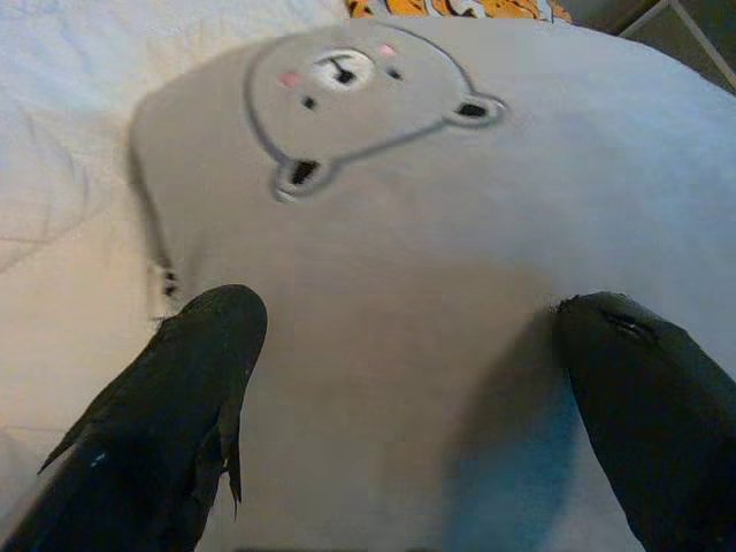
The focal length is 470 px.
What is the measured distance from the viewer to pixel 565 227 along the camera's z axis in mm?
111

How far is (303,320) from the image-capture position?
0.364 ft

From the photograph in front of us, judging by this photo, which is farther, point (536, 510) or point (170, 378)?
point (536, 510)

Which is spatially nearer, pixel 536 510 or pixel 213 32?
pixel 536 510

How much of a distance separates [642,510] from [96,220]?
7.68 inches

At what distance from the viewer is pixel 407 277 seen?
0.366ft

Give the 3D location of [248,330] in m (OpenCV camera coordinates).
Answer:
(-0.024, 0.010, 0.090)

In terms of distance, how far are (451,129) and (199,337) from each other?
3.88 inches

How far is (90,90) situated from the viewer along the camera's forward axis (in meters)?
0.205

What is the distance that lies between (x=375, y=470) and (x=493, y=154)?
87 millimetres

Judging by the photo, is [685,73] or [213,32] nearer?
[685,73]

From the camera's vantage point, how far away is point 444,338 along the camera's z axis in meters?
0.104

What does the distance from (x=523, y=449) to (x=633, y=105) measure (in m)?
0.113

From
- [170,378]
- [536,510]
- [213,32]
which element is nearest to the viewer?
[170,378]

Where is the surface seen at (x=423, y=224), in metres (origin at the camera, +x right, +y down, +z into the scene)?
(0.013, -0.013, 0.119)

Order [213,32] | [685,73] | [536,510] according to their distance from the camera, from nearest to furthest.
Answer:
1. [536,510]
2. [685,73]
3. [213,32]

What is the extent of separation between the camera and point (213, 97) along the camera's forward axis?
0.193 meters

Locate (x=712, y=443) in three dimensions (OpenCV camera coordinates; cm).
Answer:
(4.4, 2.1, 6.0)

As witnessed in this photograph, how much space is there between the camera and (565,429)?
94mm

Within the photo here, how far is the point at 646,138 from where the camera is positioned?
134mm

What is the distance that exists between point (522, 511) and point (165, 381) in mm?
72

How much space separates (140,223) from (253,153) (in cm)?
6.7

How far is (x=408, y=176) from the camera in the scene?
131 mm
